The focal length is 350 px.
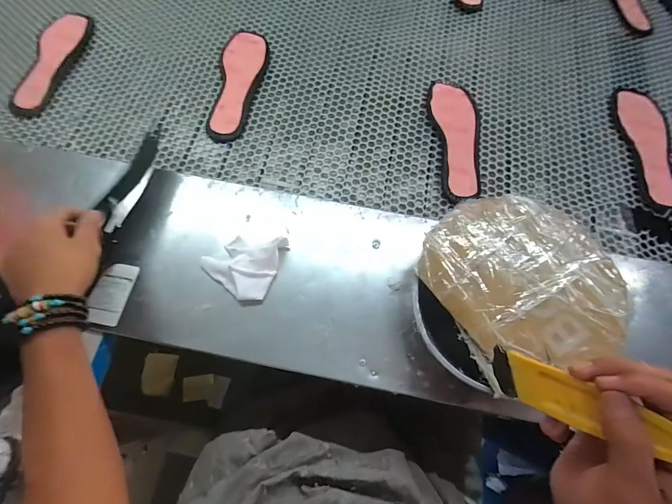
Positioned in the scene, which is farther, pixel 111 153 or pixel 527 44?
pixel 527 44

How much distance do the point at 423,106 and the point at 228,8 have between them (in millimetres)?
451

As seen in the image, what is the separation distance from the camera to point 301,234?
0.490 m

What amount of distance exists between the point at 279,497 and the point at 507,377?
0.355 metres

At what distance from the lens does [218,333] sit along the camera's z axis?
0.435 metres

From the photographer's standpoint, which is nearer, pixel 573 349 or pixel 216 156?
pixel 573 349

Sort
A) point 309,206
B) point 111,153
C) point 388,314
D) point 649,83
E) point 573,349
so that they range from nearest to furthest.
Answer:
point 573,349, point 388,314, point 309,206, point 111,153, point 649,83

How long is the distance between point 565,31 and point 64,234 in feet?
3.002

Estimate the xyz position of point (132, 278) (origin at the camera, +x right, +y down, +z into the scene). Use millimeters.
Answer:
(-270, 35, 458)

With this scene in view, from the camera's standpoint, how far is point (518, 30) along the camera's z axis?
69.2 centimetres

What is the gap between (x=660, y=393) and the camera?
0.206 meters

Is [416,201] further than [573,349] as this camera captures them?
Yes

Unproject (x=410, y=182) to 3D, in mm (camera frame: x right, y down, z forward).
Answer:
(119, -111, 557)

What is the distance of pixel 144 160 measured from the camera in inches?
19.50

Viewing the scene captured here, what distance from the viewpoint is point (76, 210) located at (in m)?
0.403

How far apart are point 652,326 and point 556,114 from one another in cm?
37.6

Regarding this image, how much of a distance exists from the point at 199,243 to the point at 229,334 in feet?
0.441

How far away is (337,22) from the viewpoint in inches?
27.39

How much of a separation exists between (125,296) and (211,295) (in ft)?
0.358

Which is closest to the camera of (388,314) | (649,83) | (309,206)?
(388,314)

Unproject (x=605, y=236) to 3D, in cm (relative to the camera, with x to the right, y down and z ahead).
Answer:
(40.2, -2.3, 51.6)

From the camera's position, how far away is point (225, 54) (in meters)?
0.643

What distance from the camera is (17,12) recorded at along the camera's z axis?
0.689 metres
